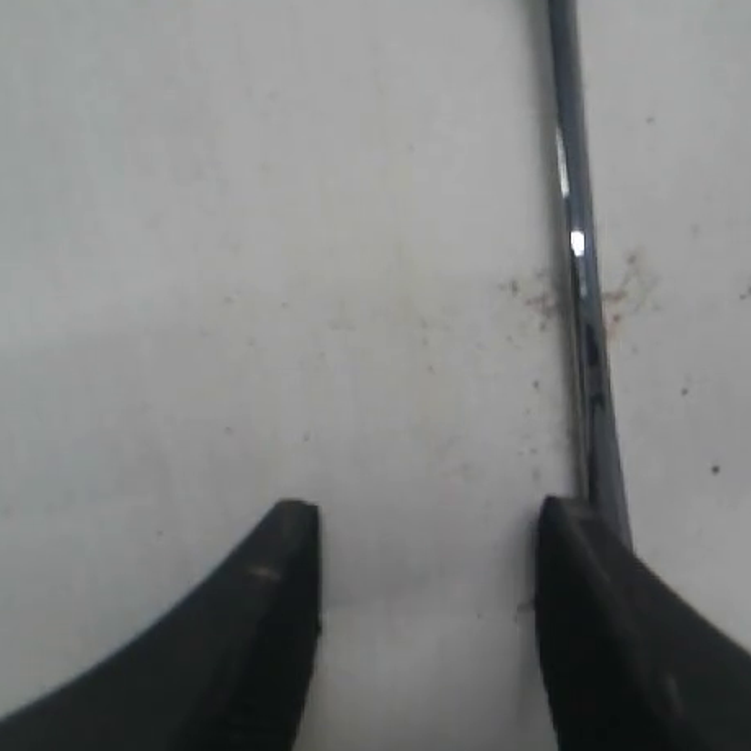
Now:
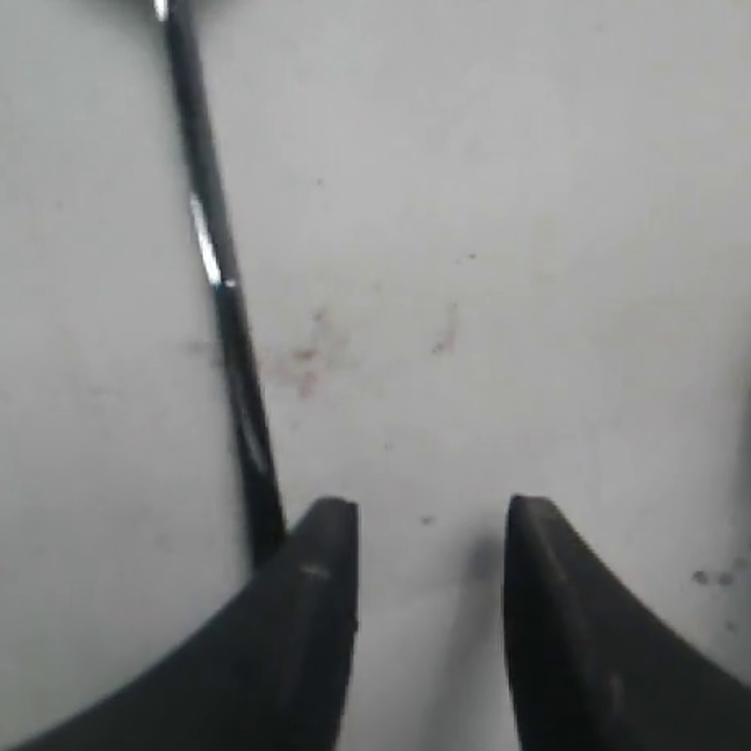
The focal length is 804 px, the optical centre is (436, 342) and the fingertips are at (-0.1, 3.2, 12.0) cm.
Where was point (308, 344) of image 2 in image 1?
[618, 286]
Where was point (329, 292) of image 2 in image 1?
[645, 233]
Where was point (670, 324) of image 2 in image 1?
out of view
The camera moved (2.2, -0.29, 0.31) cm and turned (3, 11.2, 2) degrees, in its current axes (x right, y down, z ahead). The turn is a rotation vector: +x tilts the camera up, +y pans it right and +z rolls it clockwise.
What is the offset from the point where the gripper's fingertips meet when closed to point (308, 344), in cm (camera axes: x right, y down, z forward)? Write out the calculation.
In image 1: (618, 286)
Lens distortion: small
With the camera's turn undone = (618, 286) rotated by (-3, -11.2, -2) degrees = (456, 326)
Shift in x = 456 - 308 = 148 px
Pixels from centre = 456 - 436 = 20 px
Depth = (focal length * move right - pixels from centre * move ahead) / shift = (804 * 2.2 - 20 * 0.31) / 148 = (1768.8 - 6.2) / 148 = 1762.6 / 148 = 11.9 cm
Right of the camera = (x - centre x) * depth / focal length = (308 - 436) * 11.9 / 804 = -1.9 cm
Down from the camera = (y - centre y) * depth / focal length = (344 - 342) * 11.9 / 804 = 0.0 cm
From the fingertips = (right, down, depth) - fingertips = (-1.9, 0.0, 11.9) - (-0.1, 3.2, 12.0) = (-1.8, -3.2, -0.1) cm
If I closed now, would that point be between the fingertips? no
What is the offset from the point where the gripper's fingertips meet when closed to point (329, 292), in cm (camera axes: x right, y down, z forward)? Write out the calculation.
In image 1: (645, 233)
Lens distortion: small
With the camera's turn undone = (645, 233) rotated by (-3, -11.2, -2) degrees = (480, 274)
Shift in x = 480 - 329 = 151 px
Pixels from centre = 480 - 436 = 44 px
Depth = (focal length * move right - pixels from centre * move ahead) / shift = (804 * 2.2 - 44 * 0.31) / 151 = (1768.8 - 13.64) / 151 = 1755.16 / 151 = 11.6 cm
Right of the camera = (x - centre x) * depth / focal length = (329 - 436) * 11.6 / 804 = -1.5 cm
Down from the camera = (y - centre y) * depth / focal length = (292 - 342) * 11.6 / 804 = -0.7 cm
From the fingertips = (right, down, depth) - fingertips = (-1.5, -0.7, 11.6) - (-0.1, 3.2, 12.0) = (-1.4, -3.9, -0.4) cm
If I closed now, would that point be between the fingertips? no
